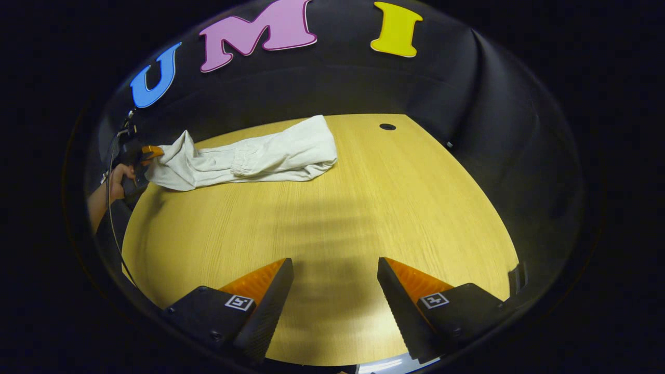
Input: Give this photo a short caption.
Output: Pale cloth on a wooden table
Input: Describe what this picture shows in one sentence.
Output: A fisheye view from a gripper shows a pale, folded piece of fabric on a light wooden table, with a hand holding another gripper at the left and big colourful letters on the dark backdrop.
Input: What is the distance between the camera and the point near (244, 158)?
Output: 344 mm
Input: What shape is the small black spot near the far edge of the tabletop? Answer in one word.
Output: Oval
